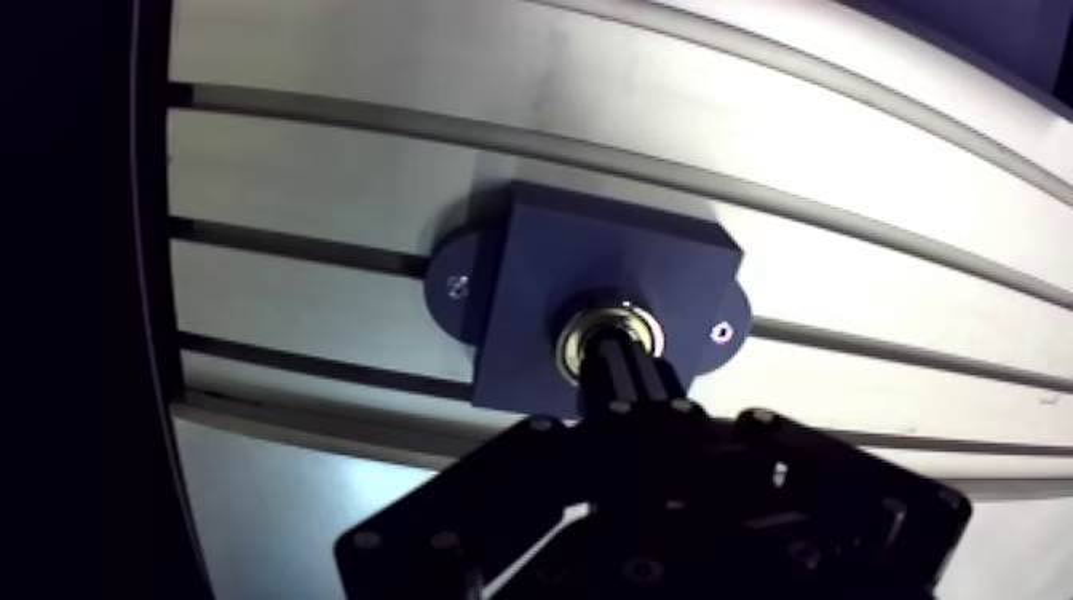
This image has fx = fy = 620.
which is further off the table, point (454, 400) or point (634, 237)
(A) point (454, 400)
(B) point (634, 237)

(B) point (634, 237)

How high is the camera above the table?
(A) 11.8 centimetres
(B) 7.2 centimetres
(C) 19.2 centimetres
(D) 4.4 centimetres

(C) 19.2 centimetres

